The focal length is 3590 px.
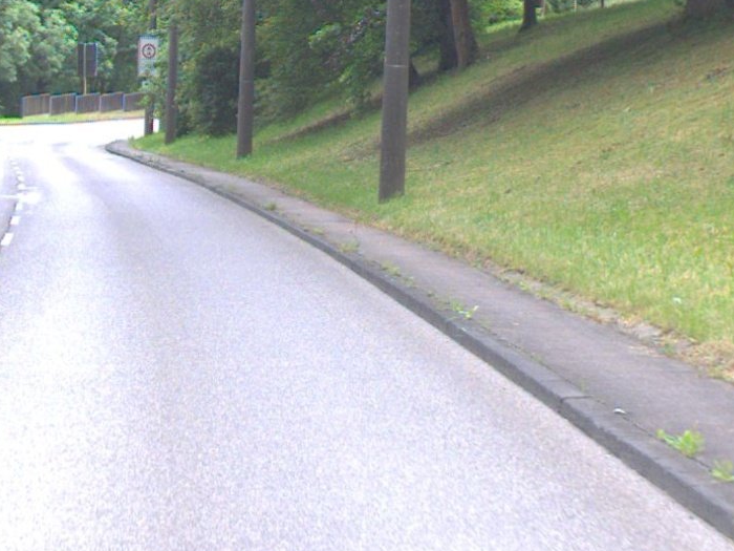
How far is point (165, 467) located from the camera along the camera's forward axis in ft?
49.6

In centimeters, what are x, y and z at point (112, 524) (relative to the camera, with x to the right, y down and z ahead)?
(-92, 89, 1301)

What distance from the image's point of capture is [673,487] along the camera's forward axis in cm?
1427

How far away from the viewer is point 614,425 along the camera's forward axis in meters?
16.4

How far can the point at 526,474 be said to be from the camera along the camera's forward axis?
48.4 ft

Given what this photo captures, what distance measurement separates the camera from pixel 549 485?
47.2 feet

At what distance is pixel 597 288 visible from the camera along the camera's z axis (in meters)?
27.0

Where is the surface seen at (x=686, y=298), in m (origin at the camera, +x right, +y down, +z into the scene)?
(2.09, 0.15, 23.61)

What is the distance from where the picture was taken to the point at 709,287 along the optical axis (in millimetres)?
23659

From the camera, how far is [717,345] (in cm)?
2132

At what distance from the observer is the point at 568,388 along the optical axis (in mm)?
18197

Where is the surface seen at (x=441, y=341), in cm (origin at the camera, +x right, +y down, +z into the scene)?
(48, 42, 2296)
